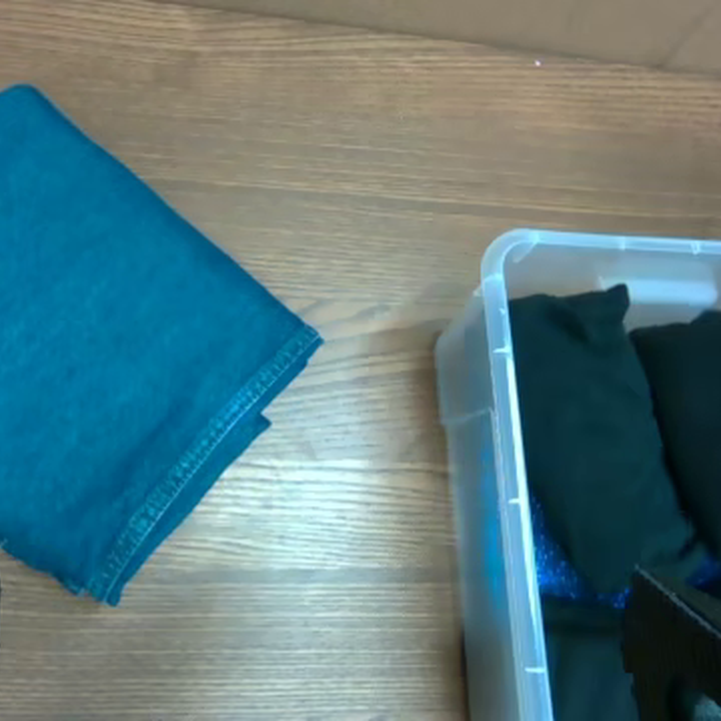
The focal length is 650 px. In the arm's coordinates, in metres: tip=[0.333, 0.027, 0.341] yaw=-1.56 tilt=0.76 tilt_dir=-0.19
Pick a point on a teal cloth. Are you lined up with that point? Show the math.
Teal cloth: pixel (25, 331)
Spot straight below the gripper: (209, 560)
Gap right in the picture ≈ -0.120 m
Gap up in the picture ≈ 0.133 m
Picture right, in the arm's axes = (cos(yaw), sin(yaw)) = (cos(-1.56), sin(-1.56)) = (0.011, -1.000)
Picture up, in the arm's axes = (-sin(yaw), cos(yaw)) = (1.000, 0.011)
Move = gap right × picture right + gap up × picture up = -0.120 × (0.011, -1.000) + 0.133 × (1.000, 0.011) = (0.132, 0.121) m
Goal = tip + move = (0.333, 0.027) + (0.132, 0.121) = (0.465, 0.148) m
Length of the move = √(0.132² + 0.121²) = 0.179 m
Lined up (within 0.02 m)? 0.179 ≥ 0.02, so no
